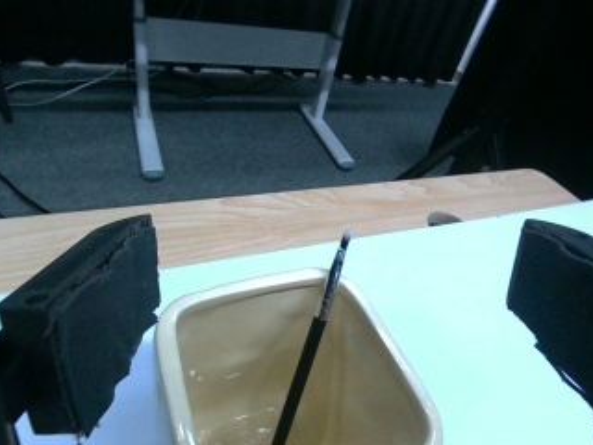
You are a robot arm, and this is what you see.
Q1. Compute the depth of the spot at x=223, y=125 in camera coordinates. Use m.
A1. 1.71

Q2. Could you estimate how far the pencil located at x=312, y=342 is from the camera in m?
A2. 0.16

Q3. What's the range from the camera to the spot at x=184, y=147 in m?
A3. 1.53

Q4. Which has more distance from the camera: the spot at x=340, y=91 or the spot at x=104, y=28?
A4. spot at x=340, y=91

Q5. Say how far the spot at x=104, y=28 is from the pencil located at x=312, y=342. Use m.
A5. 2.01

